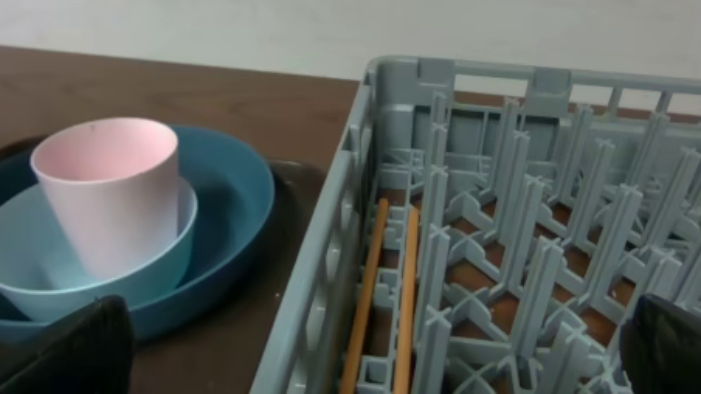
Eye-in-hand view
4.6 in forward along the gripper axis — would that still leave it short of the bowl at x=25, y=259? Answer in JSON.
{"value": true}

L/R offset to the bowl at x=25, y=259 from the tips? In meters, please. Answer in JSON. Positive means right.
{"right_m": -0.212}

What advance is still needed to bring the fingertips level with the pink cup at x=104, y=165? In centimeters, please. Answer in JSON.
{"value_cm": 21.0}

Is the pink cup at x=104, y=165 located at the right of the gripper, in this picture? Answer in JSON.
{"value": false}

